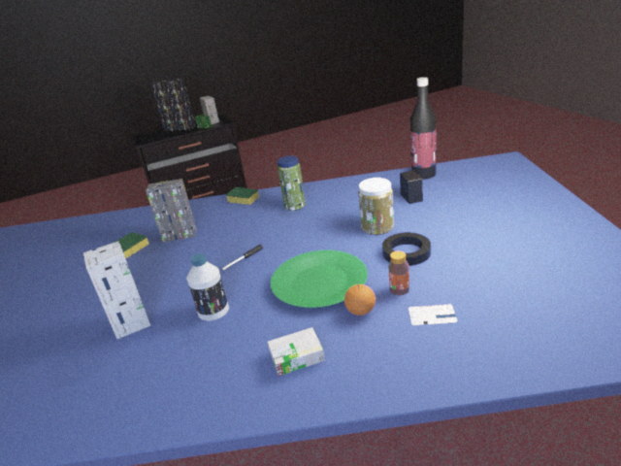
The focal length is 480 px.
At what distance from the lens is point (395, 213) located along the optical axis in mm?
1342

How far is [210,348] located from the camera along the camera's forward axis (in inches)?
37.66

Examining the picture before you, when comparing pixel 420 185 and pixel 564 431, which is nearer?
pixel 420 185

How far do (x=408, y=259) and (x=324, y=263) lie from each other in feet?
0.649

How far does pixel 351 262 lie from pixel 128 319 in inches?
20.01

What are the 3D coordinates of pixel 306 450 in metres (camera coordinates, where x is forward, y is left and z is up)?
(1.611, 0.015, -0.731)

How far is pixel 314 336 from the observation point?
0.904 metres

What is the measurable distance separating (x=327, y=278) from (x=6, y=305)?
0.801m

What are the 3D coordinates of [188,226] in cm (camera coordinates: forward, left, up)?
(135.5, 34.4, 1.8)

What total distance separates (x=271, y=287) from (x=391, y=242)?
316mm

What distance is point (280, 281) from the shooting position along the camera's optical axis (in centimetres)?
110.5

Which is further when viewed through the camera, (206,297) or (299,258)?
(299,258)

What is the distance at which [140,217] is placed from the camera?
153.4 centimetres

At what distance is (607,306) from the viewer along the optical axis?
0.913 metres

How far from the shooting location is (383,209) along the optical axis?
3.967 ft

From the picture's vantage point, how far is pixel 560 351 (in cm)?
83.1

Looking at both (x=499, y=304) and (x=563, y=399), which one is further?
(x=499, y=304)

